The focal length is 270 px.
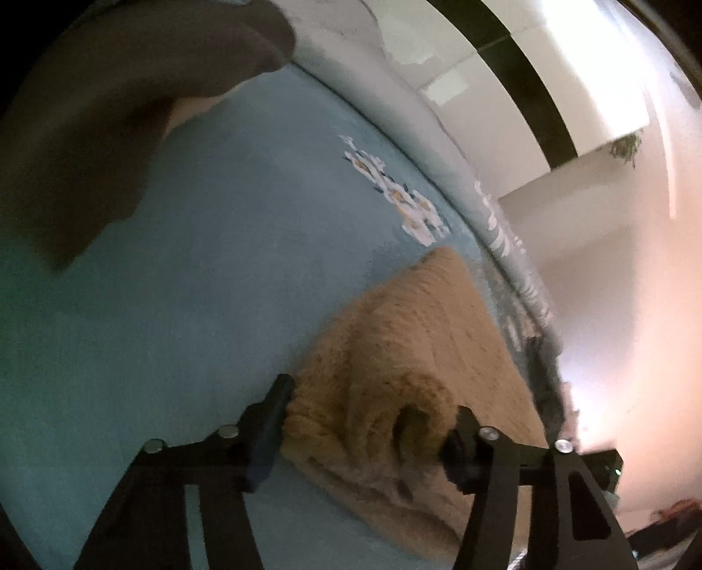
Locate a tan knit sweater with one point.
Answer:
(407,333)

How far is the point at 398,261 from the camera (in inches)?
10.43

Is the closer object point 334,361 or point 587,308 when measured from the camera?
point 334,361

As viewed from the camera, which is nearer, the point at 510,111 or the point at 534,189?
the point at 510,111

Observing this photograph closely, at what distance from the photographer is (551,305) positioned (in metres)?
0.939

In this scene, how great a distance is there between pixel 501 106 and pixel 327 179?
175.9cm

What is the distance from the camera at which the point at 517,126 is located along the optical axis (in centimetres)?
122.7

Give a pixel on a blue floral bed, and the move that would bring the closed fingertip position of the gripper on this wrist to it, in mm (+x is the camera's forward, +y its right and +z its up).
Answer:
(197,272), offset (-14, -78, 53)

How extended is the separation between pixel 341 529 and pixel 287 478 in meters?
0.048

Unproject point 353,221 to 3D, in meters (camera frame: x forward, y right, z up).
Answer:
(0.236, -0.002, 0.079)

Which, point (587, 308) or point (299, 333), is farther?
point (587, 308)

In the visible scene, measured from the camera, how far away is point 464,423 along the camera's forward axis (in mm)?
89

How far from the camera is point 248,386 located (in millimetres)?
116

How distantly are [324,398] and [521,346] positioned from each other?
583mm

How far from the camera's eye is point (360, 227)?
0.242m

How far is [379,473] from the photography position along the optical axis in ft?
0.320

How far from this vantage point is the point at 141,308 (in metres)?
0.090

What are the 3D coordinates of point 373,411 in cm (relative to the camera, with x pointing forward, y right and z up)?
(9.4, 0.7, -3.8)

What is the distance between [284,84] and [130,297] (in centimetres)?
34.1
